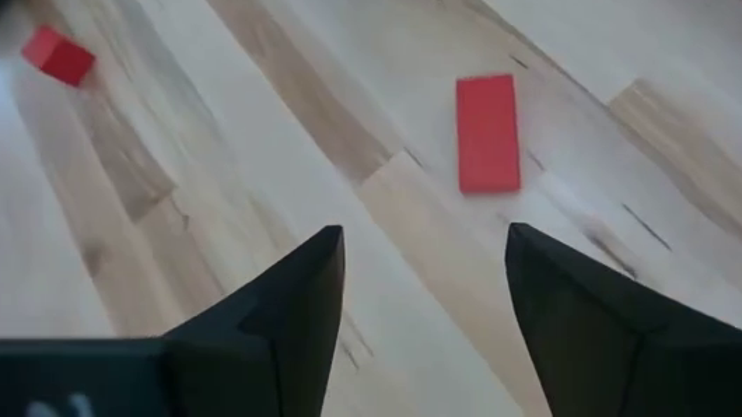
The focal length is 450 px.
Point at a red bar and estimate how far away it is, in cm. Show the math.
Pixel: (487, 133)
Edges: (485, 76), (490, 194)
Apparent size = sqrt((490 - 485)**2 + (194 - 76)**2) = 118 px
Real size ~ 6.2 cm
Depth = focal length * real size / apparent size = 450 * 6.2 / 118 = 23.6 cm
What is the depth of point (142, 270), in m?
0.29
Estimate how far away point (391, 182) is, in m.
0.25
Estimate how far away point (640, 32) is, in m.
0.23
